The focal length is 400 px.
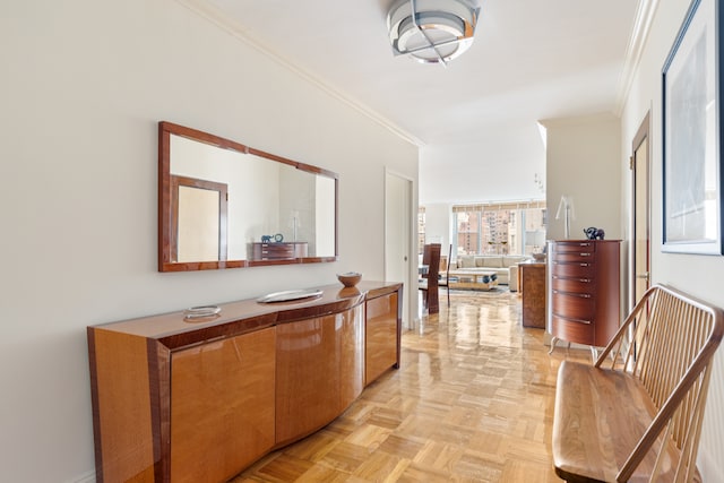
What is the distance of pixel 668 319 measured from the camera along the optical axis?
1.54 meters

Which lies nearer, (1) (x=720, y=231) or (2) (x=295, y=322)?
(1) (x=720, y=231)

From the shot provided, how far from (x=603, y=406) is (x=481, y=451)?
0.76 meters

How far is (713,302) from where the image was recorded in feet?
3.87

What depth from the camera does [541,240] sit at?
660 cm

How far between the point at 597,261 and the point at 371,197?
6.79ft

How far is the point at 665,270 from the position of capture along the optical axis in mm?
1868

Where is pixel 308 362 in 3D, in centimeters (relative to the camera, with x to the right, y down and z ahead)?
(-28, 64, 212)

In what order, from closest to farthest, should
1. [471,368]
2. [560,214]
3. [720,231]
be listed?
[720,231]
[471,368]
[560,214]

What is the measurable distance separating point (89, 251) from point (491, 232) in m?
10.3

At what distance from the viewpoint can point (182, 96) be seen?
2031 mm

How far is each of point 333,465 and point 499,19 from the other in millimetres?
2520

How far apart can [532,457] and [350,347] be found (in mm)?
1115

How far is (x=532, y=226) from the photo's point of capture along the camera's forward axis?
10258mm

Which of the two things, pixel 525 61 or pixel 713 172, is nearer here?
pixel 713 172

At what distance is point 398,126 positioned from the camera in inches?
170

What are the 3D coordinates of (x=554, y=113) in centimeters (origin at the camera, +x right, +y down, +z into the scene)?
(190, -126, 395)

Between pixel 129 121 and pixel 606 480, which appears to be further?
pixel 129 121

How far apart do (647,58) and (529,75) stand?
32.3 inches

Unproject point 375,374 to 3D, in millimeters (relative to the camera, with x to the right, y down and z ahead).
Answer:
(95, 976, 2928)

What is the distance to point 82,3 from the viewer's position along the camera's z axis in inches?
63.9

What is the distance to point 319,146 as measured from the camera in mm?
3158

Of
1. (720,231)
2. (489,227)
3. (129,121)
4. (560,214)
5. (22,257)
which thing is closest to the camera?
(720,231)
